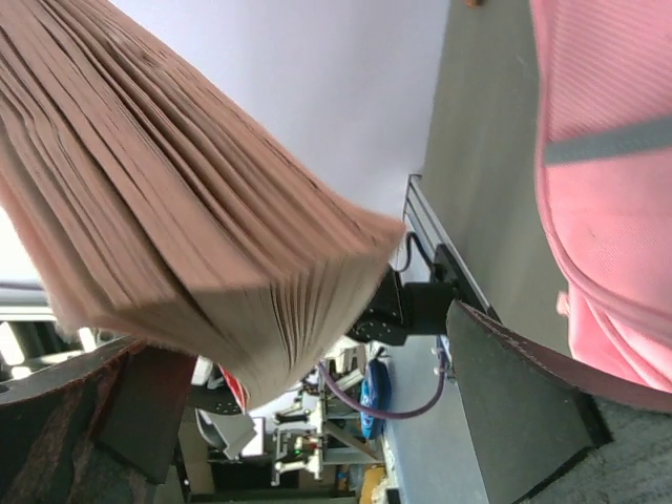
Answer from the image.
* **the surface at (197, 251) distance from the surface at (470, 416):** 10 cm
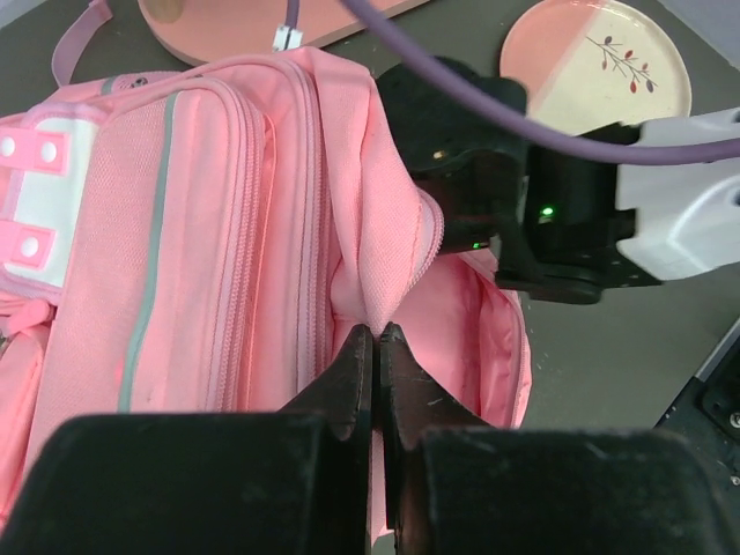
* **the surface at (523, 131) distance from the surface at (523, 221):** 8 cm
